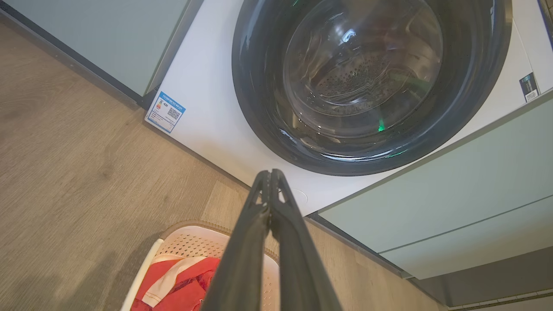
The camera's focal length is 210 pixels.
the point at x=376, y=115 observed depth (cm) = 47.9
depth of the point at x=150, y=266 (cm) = 39.6
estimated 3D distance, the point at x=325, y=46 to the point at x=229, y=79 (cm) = 20.7
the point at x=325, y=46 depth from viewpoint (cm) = 40.8
